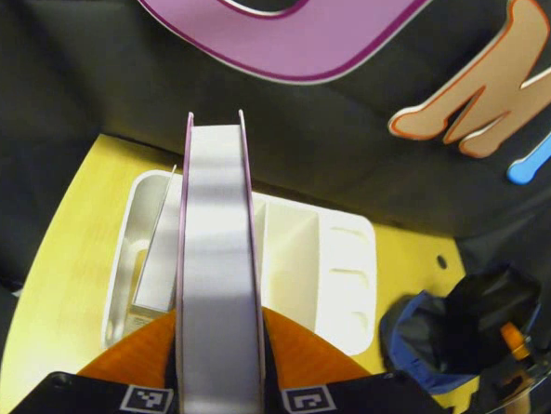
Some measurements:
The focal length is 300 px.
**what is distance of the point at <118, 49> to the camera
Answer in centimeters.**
17.2 centimeters

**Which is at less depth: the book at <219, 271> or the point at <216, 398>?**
the point at <216, 398>

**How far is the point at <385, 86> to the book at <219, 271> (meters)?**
0.214 meters

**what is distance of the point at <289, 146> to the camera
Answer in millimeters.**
289 millimeters

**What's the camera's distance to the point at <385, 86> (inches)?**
8.6 inches

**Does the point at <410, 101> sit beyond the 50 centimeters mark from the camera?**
nope

